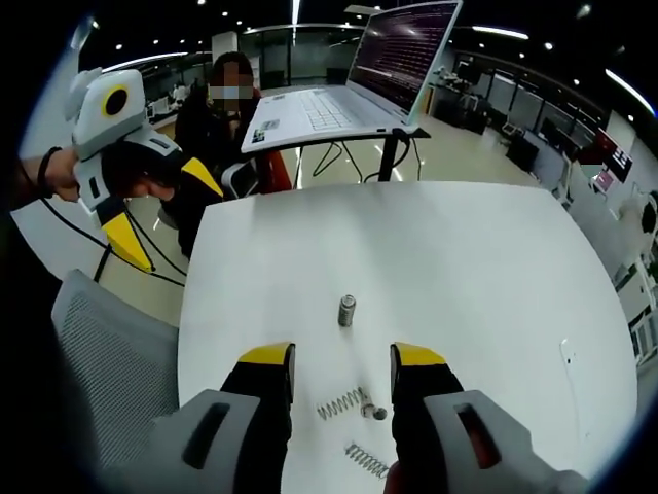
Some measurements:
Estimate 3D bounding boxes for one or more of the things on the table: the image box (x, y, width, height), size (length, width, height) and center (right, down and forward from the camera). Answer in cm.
- metal cylinder: [338, 294, 18, 33], [1.3, 1.3, 5.8], [1.7, 7.1, 22.2] cm

